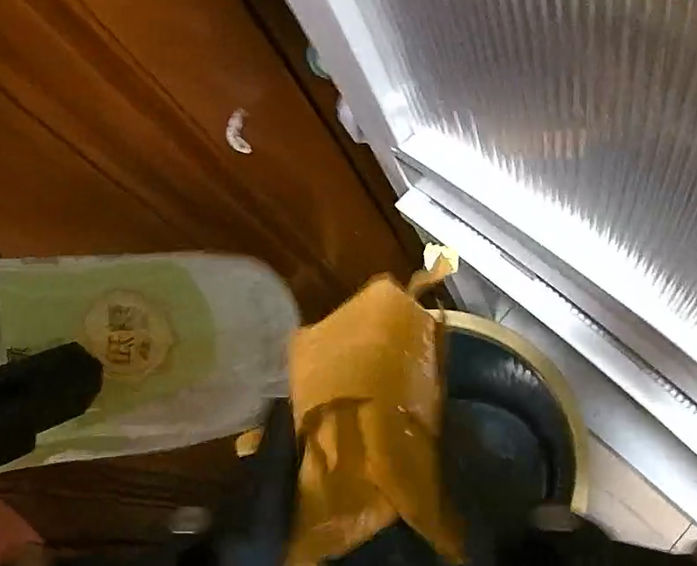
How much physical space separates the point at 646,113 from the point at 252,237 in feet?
0.946

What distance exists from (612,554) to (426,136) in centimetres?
23.9

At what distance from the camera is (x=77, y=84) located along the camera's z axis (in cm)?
22.5

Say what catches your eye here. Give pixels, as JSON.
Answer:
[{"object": "crumpled yellow wrapper", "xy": [371, 429]}, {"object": "pale green label", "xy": [133, 350]}]

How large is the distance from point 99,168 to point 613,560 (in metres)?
0.283

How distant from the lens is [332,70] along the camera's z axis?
0.798 feet

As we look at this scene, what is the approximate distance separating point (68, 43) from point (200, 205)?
144 mm

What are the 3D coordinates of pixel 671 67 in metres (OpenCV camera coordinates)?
(0.085, -0.057, 0.118)

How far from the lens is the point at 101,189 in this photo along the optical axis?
0.903 ft

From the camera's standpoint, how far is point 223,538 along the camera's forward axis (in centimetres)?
7.6

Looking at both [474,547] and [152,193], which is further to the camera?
[152,193]

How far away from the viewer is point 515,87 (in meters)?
0.182

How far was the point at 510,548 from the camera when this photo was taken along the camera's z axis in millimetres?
75

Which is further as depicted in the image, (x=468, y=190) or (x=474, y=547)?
(x=468, y=190)

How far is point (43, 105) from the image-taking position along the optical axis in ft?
0.719

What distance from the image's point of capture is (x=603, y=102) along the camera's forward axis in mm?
151

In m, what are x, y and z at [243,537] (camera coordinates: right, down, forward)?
(-0.017, 0.039, 0.077)
